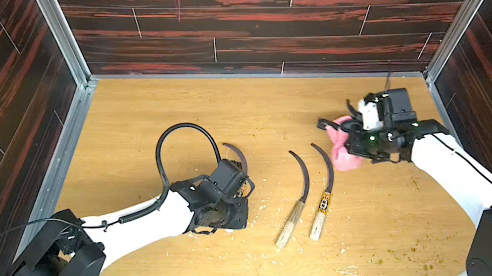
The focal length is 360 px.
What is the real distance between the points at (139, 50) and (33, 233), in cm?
58.8
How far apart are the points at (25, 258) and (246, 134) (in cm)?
70.1
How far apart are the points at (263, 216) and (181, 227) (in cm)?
37.1
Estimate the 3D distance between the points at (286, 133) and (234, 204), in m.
0.360
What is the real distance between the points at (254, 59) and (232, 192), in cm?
59.3
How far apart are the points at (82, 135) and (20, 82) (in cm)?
23.5
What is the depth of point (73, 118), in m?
1.169
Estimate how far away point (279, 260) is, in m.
0.850
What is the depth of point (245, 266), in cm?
84.4
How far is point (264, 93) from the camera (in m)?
1.187
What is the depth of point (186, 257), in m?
0.858
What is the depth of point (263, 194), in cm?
95.7
